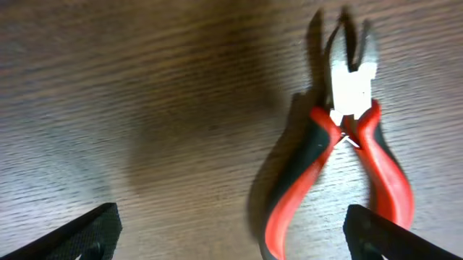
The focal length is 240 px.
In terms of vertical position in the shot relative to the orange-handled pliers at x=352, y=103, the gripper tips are further down.
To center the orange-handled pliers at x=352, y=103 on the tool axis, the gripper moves 1.7 in to the right and 1.8 in up.
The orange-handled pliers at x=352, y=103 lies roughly 2.5 in from the fingertips.
